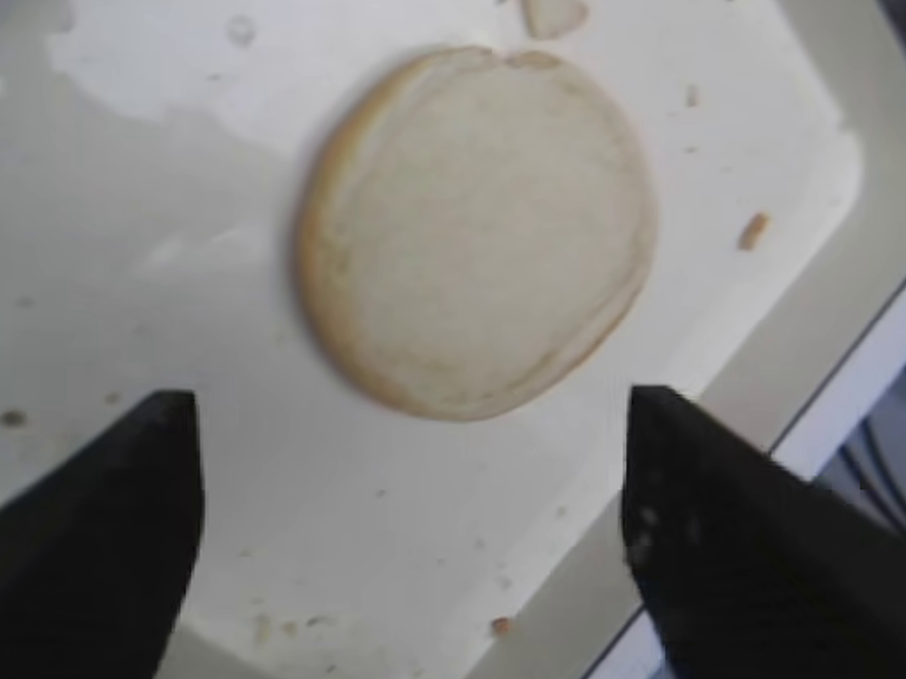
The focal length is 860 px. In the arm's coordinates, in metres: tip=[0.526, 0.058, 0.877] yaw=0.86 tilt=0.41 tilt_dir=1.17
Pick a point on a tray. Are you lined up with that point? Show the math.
Tray: pixel (66, 230)
Going straight down, the gripper lands at: (263, 285)
Offset right in the picture ≈ -0.041 m
Offset up in the picture ≈ 0.017 m
Picture right, in the arm's axes = (cos(yaw), sin(yaw)) = (cos(0.86), sin(0.86)) = (0.652, 0.758)
Picture up, in the arm's axes = (-sin(yaw), cos(yaw)) = (-0.758, 0.652)
Move = offset right × picture right + offset up × picture up = -0.041 × (0.652, 0.758) + 0.017 × (-0.758, 0.652) = (-0.040, -0.020) m
Target = tip + move = (0.526, 0.058) + (-0.040, -0.020) = (0.486, 0.038) m
Distance to move = √((-0.040)² + (-0.020)²) = 0.045 m
Lined up (within 0.02 m)? 0.045 ≥ 0.02, so no
